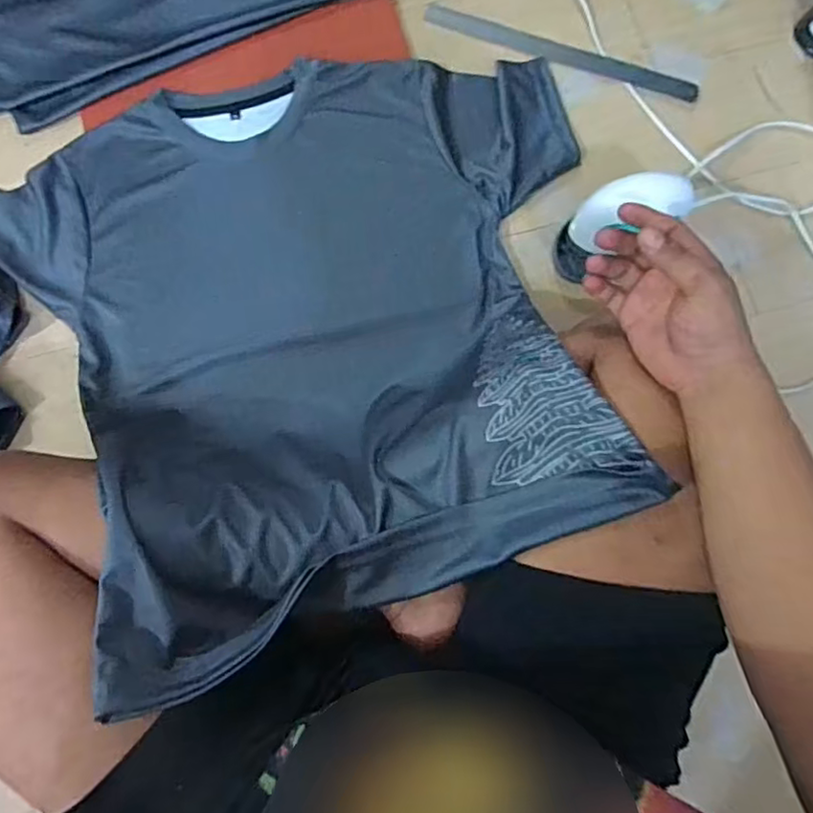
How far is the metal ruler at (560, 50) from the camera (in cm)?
71.3
